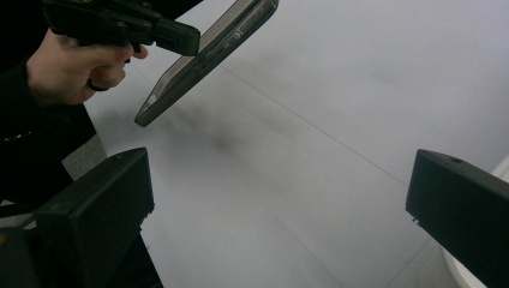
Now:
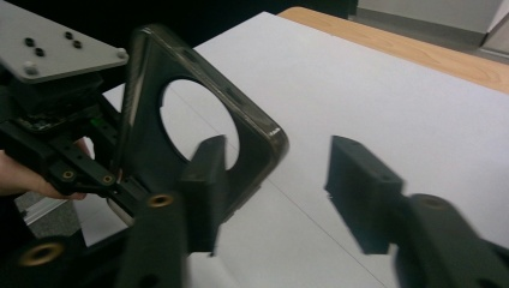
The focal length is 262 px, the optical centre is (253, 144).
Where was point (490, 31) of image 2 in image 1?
out of view
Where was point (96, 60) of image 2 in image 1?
out of view
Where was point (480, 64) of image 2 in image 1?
out of view
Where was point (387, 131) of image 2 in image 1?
[395, 40]
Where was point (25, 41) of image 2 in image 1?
out of view
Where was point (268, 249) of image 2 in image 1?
[273, 159]
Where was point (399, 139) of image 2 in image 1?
[408, 46]
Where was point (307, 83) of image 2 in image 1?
[312, 11]
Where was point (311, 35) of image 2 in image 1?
out of view
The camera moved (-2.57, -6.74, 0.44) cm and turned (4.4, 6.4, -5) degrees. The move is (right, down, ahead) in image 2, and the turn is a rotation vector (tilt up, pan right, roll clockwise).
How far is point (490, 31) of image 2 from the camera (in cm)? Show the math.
Same point in image 1: out of view, so can't triangulate
Depth by eye ≈ 135.2 cm
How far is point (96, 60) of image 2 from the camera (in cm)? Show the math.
Same point in image 1: out of view, so can't triangulate
Depth by eye ≈ 15.8 cm
